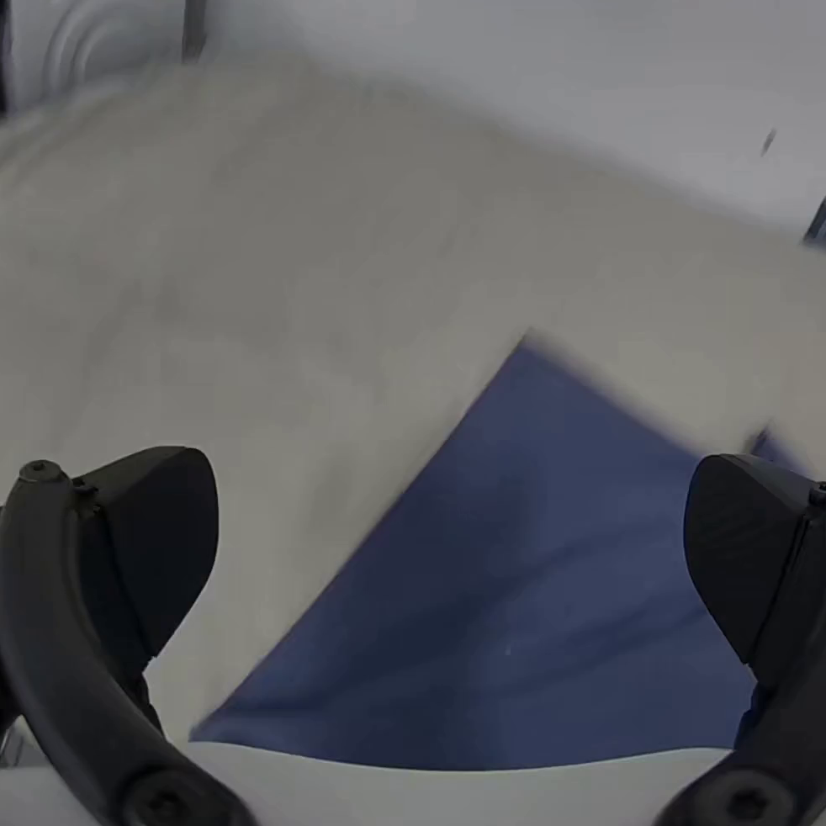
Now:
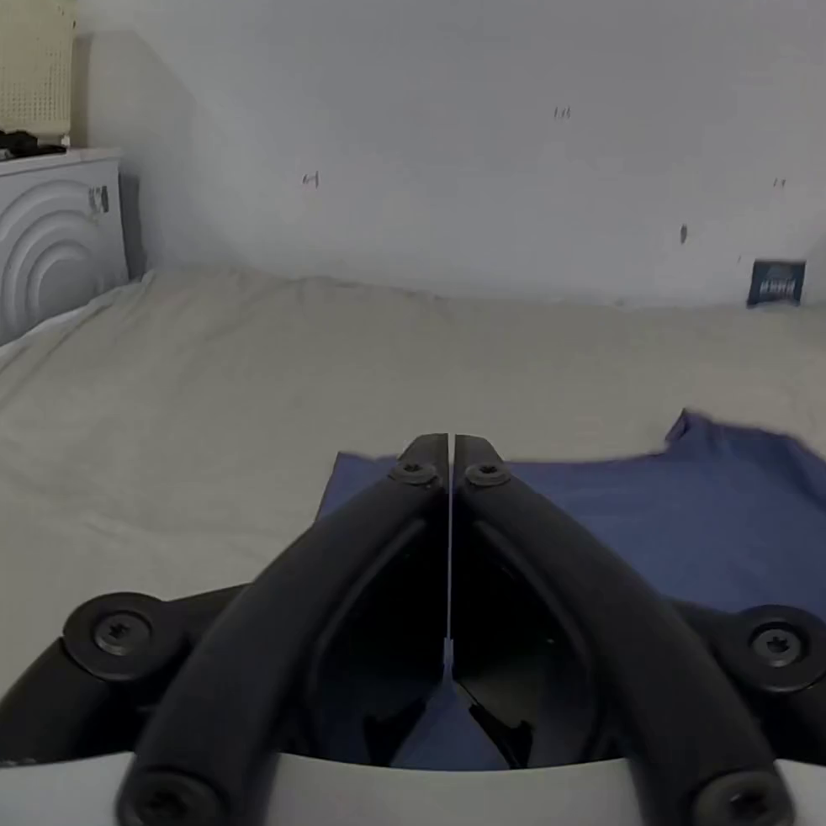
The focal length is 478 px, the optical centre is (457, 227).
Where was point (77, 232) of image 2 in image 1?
[137, 2]
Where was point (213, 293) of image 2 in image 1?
[273, 78]
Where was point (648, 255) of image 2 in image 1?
[727, 151]
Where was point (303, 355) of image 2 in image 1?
[362, 155]
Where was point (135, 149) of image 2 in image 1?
out of view
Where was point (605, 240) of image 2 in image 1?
[690, 122]
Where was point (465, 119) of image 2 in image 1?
out of view
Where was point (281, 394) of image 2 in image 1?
[335, 191]
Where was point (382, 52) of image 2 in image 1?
out of view
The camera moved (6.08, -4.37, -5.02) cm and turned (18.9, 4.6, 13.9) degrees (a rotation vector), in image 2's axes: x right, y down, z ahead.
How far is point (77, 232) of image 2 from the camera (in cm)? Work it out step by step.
Match in image 1: (137, 2)
Lens distortion: too large to triangulate
Depth by eye ≈ 102.2 cm
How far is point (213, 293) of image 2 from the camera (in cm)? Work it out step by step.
Match in image 1: (273, 78)
Lens distortion: too large to triangulate
Depth by eye ≈ 102.0 cm
